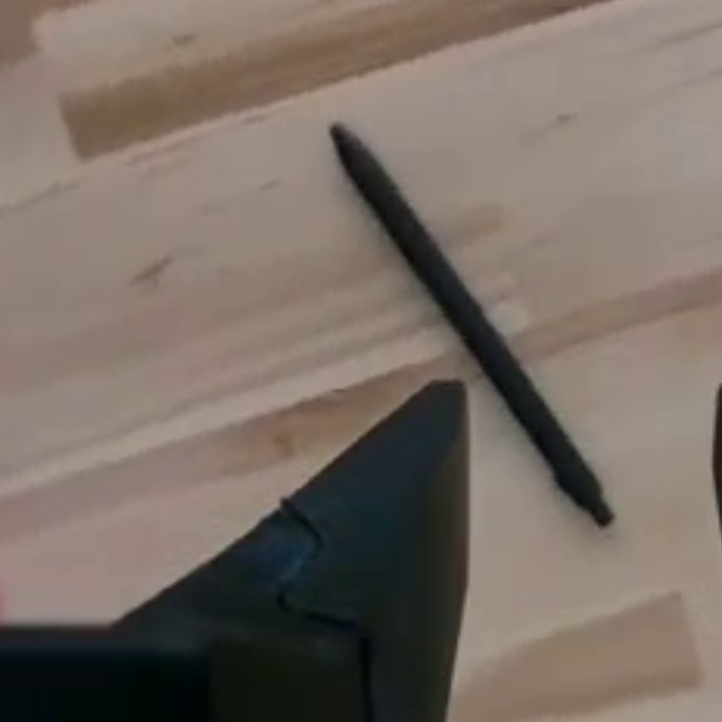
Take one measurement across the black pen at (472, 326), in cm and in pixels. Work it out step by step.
Real size ~ 14.7 cm
Edge pixels: (334, 125), (607, 523)
Size in the image = sqrt((607 - 334)**2 + (523 - 125)**2) = 483 px
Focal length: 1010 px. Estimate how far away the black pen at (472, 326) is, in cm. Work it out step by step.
Distance from the camera = focal length * real size / size in the image = 1010 * 14.7 / 483 = 30.7 cm
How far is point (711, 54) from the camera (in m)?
0.316
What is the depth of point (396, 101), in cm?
30.6
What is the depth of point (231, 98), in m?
0.301
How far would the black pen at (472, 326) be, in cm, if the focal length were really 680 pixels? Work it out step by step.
Distance from the camera = focal length * real size / size in the image = 680 * 14.7 / 483 = 20.7 cm
